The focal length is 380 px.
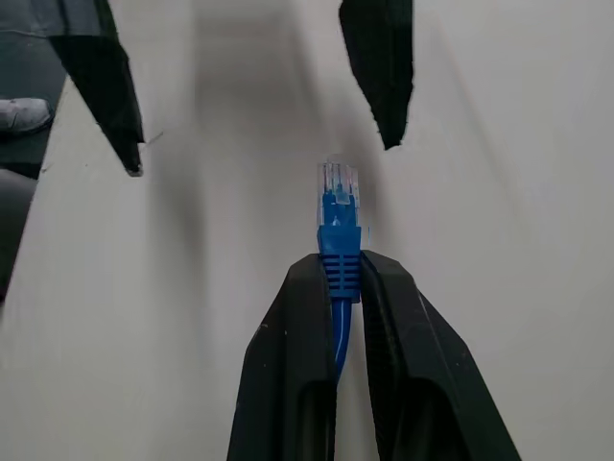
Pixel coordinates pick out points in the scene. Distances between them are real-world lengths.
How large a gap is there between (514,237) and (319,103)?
0.114 m

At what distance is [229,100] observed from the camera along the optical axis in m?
0.187

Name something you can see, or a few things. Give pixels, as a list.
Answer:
- blue ethernet cable (337, 220)

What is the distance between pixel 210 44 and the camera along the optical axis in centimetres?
20.1

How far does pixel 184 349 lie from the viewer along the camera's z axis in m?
0.137

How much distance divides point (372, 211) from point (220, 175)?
0.229 feet

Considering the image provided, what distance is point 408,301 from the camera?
72 mm

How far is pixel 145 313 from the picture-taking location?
141 millimetres

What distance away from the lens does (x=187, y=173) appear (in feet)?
0.550

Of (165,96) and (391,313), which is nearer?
(391,313)

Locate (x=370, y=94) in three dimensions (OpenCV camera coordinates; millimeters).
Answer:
(22, -43, 120)

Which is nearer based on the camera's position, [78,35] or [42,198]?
[78,35]

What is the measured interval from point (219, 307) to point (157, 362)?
2.8 cm

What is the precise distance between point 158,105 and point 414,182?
5.05 inches

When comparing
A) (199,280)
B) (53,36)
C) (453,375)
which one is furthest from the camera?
(199,280)

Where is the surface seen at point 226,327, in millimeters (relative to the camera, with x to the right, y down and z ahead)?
(-28, 36, 142)

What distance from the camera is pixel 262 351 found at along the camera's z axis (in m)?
0.066

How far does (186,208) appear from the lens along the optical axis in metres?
0.160
